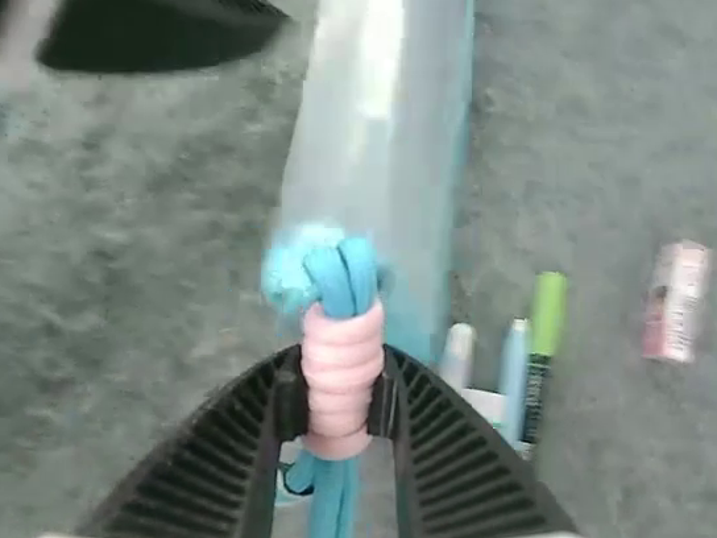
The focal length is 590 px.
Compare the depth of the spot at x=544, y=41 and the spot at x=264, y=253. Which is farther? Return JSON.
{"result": "spot at x=544, y=41"}
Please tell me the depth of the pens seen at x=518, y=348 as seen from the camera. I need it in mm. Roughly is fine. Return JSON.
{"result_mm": 281}
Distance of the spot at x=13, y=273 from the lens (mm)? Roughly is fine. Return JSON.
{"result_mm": 244}
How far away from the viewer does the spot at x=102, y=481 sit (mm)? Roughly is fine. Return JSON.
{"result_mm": 239}
